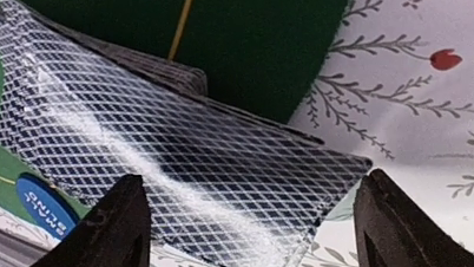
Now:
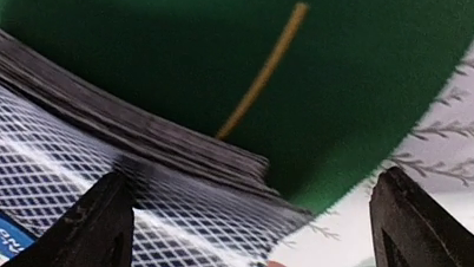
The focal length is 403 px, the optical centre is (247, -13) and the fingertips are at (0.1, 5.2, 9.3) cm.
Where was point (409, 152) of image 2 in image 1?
[342, 73]
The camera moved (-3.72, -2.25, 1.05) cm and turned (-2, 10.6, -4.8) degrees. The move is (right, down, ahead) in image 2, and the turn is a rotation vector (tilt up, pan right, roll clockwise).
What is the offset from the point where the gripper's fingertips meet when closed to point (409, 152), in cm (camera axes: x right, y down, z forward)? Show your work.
Same point in image 1: (342, 73)
Lens distortion: too large to triangulate
Estimated depth ≈ 8.9 cm
Right of the camera ≈ 4.1 cm
Down from the camera ≈ 4.1 cm
Offset = (right, down, depth) - fingertips = (4.1, 4.1, 8.9) - (0.1, 5.2, 9.3) = (4.0, -1.1, -0.4) cm
Between the fingers? maybe
